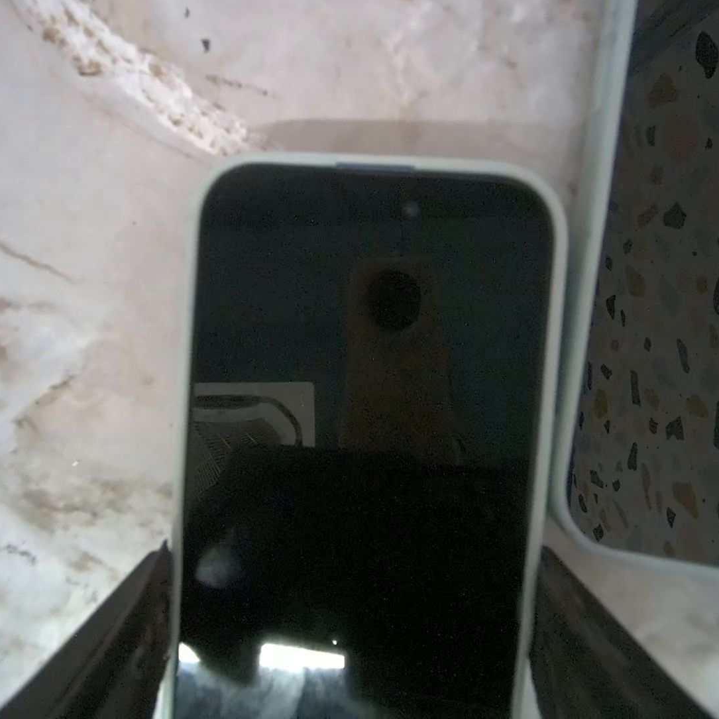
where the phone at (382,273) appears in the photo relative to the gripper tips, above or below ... above
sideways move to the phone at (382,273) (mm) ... 8 to the right
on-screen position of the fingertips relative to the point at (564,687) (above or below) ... above
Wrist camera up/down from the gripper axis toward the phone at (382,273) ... up
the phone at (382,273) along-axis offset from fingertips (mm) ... 20
